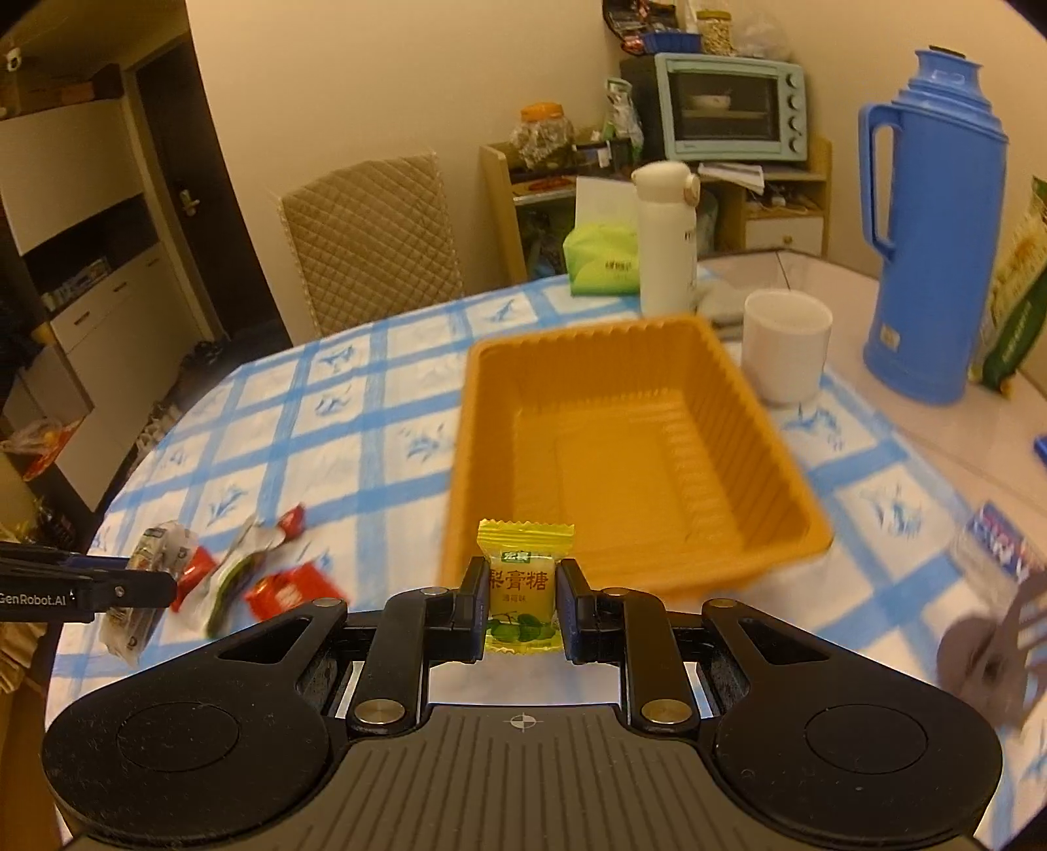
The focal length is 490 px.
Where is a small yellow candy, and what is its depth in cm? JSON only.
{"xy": [525, 586], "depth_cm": 13.7}
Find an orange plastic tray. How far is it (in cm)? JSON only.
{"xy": [629, 458], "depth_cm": 38.8}
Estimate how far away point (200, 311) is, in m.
2.605
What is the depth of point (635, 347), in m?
0.427
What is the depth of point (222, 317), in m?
2.813
